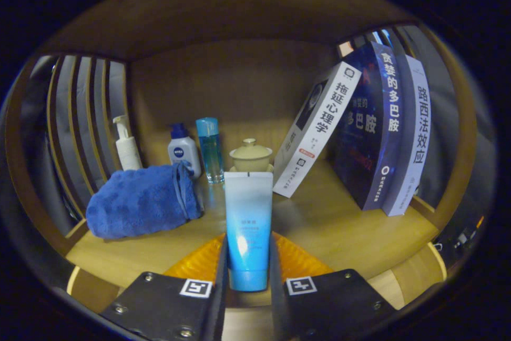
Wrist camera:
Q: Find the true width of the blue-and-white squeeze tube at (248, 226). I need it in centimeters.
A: I'd put it at 3.3 centimeters.
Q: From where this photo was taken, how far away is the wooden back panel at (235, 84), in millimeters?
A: 343 millimeters.
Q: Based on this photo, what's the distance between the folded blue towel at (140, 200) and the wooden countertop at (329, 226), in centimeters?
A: That's roughly 23.9 centimeters.
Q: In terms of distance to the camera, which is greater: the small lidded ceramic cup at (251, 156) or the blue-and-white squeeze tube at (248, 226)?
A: the small lidded ceramic cup
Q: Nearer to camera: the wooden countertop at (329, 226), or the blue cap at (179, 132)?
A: The wooden countertop is closest.
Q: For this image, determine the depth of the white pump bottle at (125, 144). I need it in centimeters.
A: About 28.1 centimeters from the camera.
